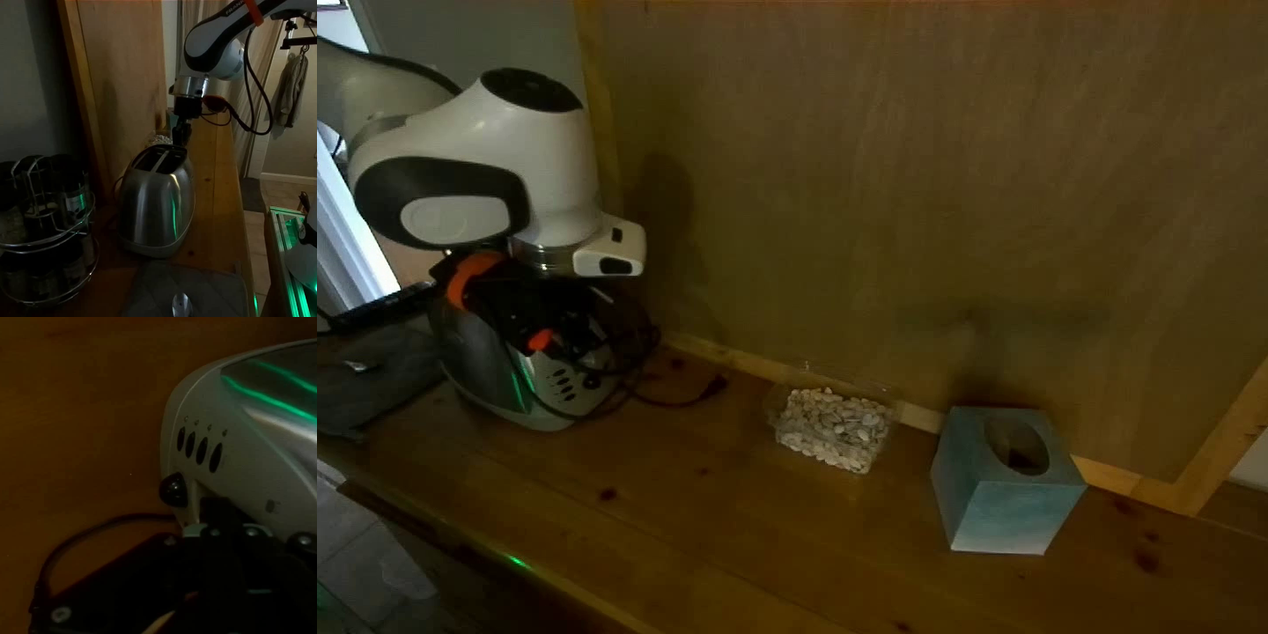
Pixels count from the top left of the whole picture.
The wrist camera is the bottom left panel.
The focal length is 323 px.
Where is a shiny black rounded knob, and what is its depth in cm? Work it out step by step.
Location: (174, 489)
Edges: (168, 476), (178, 507)
Span in the image = √((178 - 168)² + (507 - 476)²) = 33 px
True span ≈ 2.2 cm
Distance from the camera = focal length × true span / span in the image = 323 × 2.2 / 33 = 21.5 cm
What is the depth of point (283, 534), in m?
0.140
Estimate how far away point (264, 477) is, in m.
0.149
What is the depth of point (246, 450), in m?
0.160
